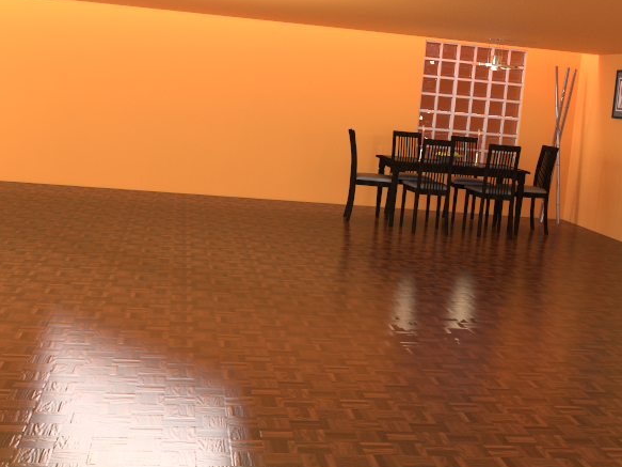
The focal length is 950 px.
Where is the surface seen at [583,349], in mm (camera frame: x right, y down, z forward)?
(1310, 560, 4540)

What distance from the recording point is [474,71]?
9.50 m

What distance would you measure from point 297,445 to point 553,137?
7012mm

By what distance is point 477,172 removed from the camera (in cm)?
820

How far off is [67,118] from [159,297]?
15.2 feet

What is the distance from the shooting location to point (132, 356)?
12.7 feet

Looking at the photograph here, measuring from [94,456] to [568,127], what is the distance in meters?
7.80

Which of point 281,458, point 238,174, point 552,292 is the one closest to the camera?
point 281,458

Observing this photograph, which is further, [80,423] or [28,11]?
[28,11]

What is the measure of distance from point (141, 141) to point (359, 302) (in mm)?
4606

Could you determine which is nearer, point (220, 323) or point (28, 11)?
point (220, 323)

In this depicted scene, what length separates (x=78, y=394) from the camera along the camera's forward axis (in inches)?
133

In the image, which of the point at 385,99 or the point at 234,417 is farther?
the point at 385,99

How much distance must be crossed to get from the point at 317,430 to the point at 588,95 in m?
7.07

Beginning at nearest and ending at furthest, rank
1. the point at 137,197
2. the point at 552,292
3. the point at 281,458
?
the point at 281,458, the point at 552,292, the point at 137,197

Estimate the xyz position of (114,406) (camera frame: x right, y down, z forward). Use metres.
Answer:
(-0.66, 0.58, 3.28)

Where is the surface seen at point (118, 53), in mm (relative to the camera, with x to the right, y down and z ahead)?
(-1822, -1704, 8997)

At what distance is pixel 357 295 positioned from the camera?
5337 mm

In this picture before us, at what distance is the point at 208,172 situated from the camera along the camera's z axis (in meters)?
9.29

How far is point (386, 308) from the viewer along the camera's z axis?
5.08 meters

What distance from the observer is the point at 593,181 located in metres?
9.16

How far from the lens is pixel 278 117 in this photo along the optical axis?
366 inches

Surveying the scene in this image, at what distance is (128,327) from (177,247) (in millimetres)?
2095
